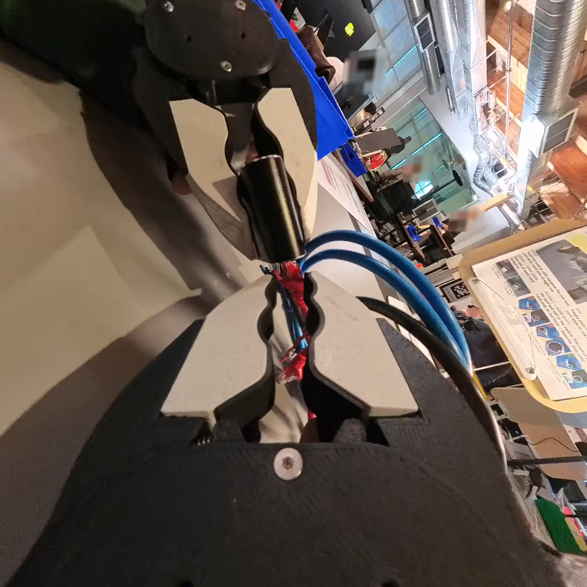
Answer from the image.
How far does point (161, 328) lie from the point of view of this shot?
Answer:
The camera depth at point (161, 328) is 14.1 cm.
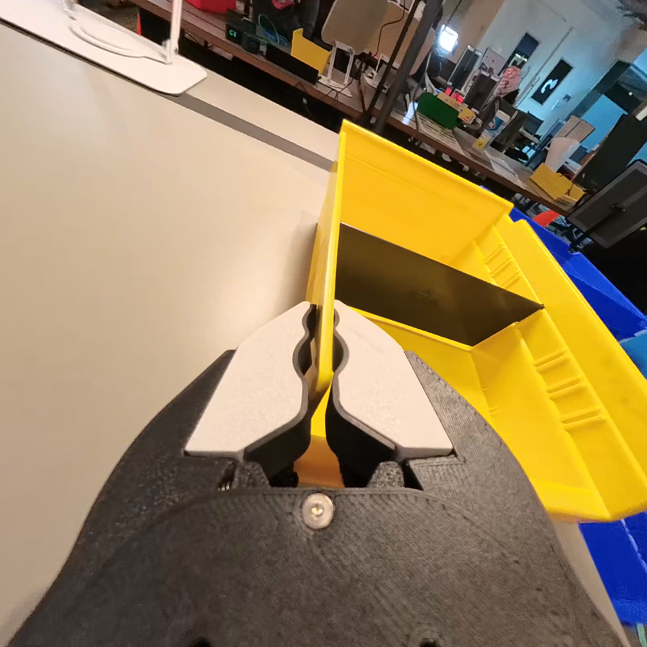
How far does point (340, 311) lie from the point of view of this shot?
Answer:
The camera depth at point (340, 311) is 11.7 cm.
